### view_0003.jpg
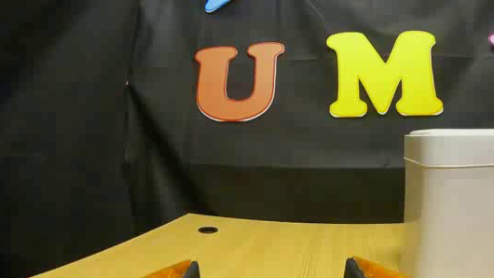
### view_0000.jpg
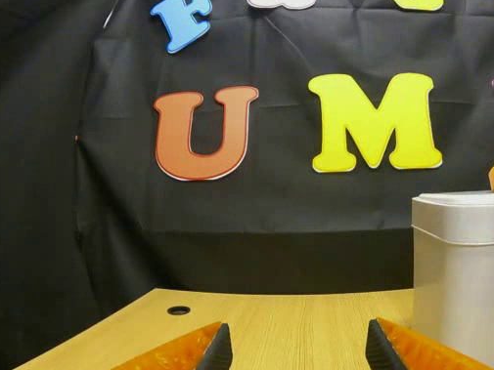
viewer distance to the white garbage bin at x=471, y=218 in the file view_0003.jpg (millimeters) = 266
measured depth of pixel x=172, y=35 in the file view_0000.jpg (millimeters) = 791
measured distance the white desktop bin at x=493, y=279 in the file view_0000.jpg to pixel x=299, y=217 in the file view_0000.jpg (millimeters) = 472
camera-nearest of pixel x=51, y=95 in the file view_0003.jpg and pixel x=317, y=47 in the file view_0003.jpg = pixel x=51, y=95 in the file view_0003.jpg
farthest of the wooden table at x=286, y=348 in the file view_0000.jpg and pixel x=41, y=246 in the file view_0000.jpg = pixel x=41, y=246 in the file view_0000.jpg
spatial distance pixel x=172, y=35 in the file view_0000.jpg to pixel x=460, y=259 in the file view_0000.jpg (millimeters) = 901
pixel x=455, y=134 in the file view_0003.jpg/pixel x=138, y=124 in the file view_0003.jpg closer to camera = pixel x=455, y=134 in the file view_0003.jpg
